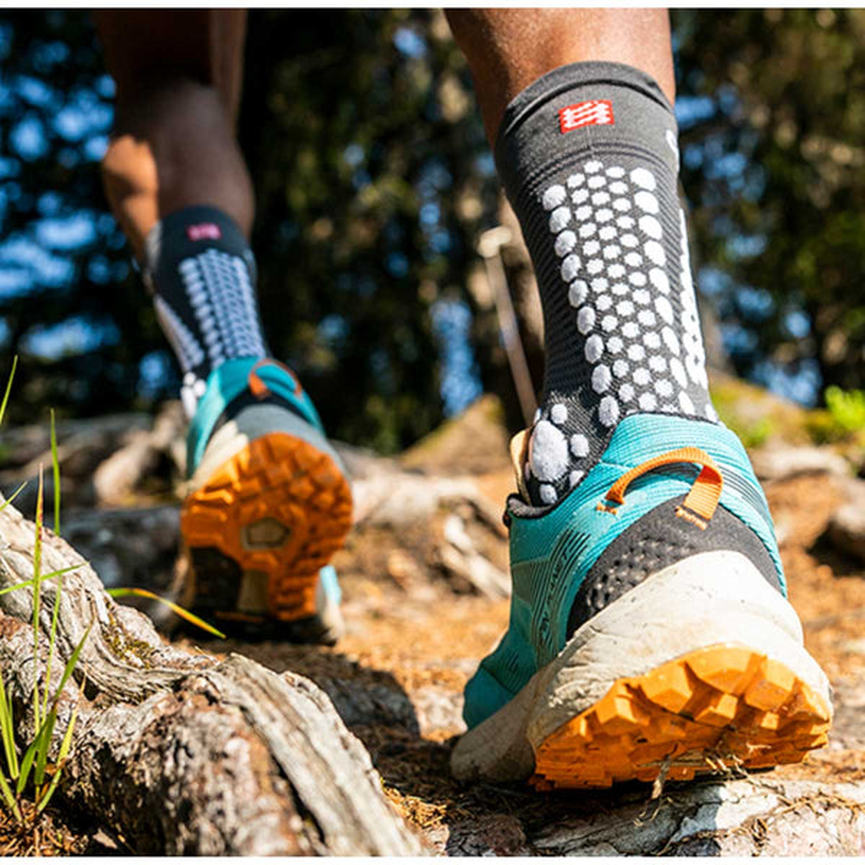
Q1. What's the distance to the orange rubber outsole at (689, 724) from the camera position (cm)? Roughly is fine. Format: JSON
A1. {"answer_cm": 48}

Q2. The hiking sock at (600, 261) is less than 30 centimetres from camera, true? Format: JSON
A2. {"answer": false}

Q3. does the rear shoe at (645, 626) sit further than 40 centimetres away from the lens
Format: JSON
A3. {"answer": true}

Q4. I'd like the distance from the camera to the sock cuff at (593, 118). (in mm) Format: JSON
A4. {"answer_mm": 575}

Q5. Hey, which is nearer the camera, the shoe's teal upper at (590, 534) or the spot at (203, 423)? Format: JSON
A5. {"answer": "shoe's teal upper at (590, 534)"}

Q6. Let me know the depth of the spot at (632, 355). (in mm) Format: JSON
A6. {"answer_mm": 553}

